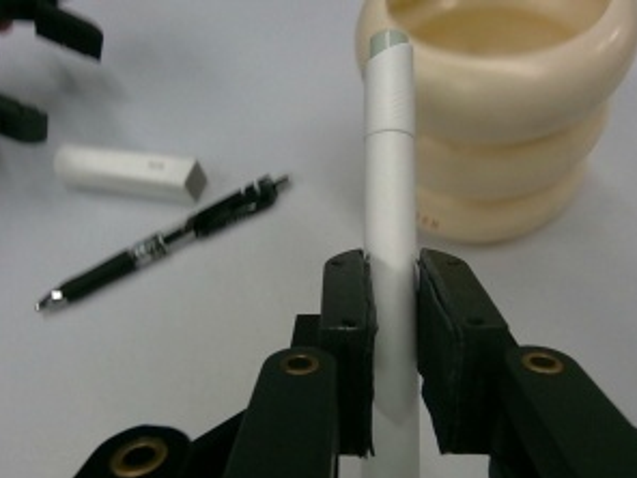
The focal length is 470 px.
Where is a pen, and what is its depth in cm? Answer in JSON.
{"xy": [248, 201], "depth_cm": 25.2}
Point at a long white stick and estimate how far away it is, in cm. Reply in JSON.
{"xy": [390, 240], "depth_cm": 8.9}
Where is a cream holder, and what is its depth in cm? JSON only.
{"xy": [524, 61], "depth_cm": 14.8}
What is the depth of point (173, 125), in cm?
30.6
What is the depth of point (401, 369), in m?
0.084
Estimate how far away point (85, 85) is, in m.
0.345
